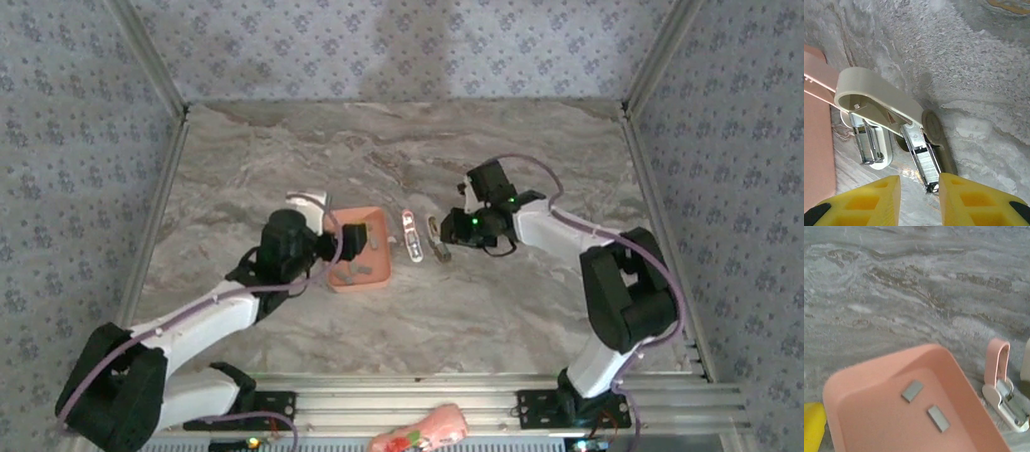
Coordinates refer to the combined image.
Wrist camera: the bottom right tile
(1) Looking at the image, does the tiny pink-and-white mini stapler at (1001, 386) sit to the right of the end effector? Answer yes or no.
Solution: yes
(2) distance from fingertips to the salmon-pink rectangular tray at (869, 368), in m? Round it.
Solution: I estimate 0.12 m.
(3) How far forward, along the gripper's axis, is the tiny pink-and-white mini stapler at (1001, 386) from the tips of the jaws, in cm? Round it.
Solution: Estimated 13 cm.
